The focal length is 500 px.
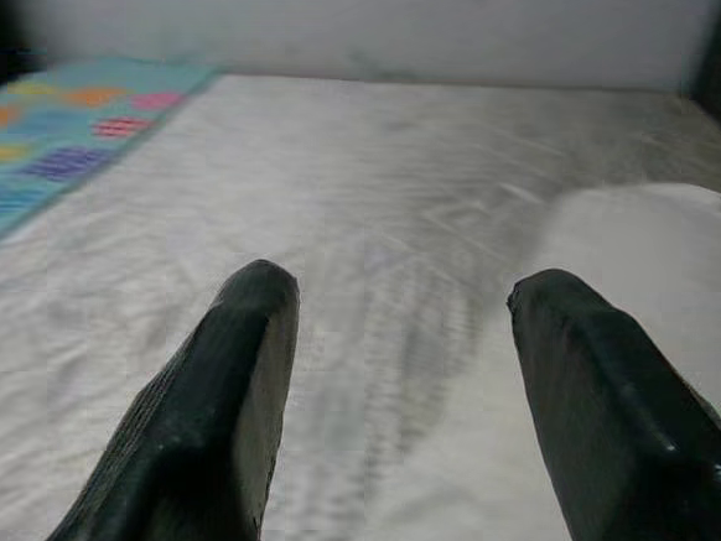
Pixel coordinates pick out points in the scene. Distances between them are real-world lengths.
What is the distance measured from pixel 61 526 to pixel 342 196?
0.86 metres

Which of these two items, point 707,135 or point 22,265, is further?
point 707,135

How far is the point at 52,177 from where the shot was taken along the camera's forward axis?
967mm

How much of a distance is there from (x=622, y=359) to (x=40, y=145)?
126.7 centimetres

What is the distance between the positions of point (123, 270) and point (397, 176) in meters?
0.50

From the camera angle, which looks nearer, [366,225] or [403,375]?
[403,375]

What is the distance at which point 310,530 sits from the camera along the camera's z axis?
44.3 cm

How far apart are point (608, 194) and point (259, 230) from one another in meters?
0.51

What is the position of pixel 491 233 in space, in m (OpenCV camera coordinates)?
(0.208, -0.059, 0.807)

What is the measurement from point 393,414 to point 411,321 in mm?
145

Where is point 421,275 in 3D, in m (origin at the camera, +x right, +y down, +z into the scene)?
(0.087, 0.007, 0.724)

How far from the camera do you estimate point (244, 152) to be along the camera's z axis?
104.6 cm

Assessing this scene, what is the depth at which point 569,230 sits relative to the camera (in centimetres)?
59.2

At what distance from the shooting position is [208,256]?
76.6cm

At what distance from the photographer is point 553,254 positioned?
55.7 centimetres

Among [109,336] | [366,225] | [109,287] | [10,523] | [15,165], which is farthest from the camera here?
[15,165]

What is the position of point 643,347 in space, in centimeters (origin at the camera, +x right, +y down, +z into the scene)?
(3.9, 1.1, 7.0)

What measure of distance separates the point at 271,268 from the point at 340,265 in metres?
0.65

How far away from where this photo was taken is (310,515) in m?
0.45

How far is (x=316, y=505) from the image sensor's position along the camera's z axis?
460 mm

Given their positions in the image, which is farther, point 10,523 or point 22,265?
point 22,265

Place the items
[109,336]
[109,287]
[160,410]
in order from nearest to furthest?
[160,410] → [109,336] → [109,287]

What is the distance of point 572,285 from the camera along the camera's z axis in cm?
9.1
